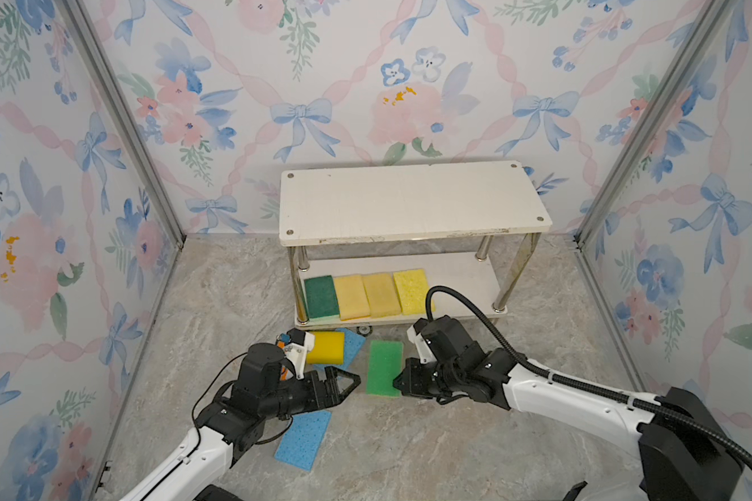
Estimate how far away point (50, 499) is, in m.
0.751
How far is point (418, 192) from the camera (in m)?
0.829
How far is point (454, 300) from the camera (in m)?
0.663
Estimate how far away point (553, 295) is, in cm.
111.0
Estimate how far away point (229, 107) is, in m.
0.966
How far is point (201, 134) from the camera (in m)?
1.018
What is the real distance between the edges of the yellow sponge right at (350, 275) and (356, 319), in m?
0.113
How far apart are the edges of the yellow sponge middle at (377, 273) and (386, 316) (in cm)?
12.0
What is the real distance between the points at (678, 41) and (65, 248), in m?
1.262
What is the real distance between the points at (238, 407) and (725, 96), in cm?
103.7
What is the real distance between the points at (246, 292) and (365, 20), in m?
0.684
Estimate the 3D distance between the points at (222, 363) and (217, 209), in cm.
46.2
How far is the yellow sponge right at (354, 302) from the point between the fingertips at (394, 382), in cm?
22.1
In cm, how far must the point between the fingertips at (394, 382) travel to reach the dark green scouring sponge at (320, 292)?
28.3
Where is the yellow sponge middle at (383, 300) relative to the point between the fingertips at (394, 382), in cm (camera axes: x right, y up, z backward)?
-1.5, 15.8, -14.0
